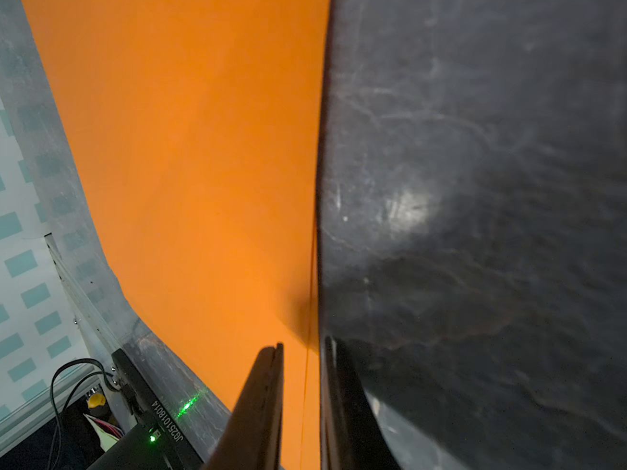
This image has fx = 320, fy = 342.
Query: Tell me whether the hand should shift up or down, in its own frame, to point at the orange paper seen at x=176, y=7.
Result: up
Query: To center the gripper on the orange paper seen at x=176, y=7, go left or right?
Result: left
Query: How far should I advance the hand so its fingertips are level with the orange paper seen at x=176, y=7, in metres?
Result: 0.036 m
